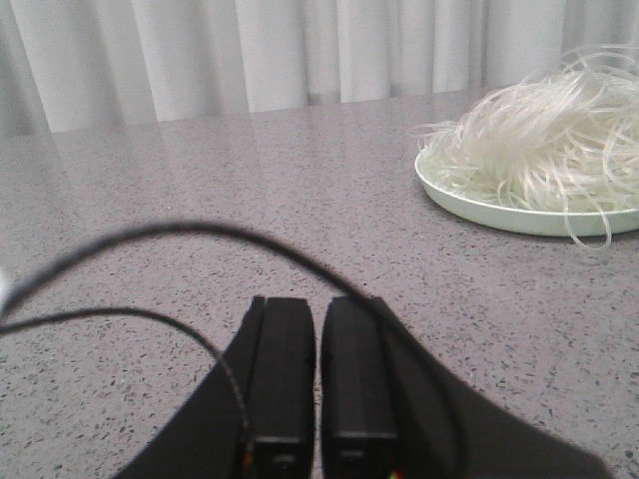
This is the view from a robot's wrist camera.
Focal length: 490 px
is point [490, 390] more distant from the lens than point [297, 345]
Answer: yes
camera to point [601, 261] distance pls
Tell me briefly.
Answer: Measured from the camera, point [601, 261] is 269 millimetres away.
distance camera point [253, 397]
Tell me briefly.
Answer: In camera coordinates, point [253, 397] has a depth of 79 millimetres.
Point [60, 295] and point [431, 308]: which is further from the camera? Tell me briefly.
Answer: Of the pair point [60, 295] and point [431, 308], the one farther out is point [60, 295].
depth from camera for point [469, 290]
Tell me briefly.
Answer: From the lens, point [469, 290] is about 257 millimetres away.
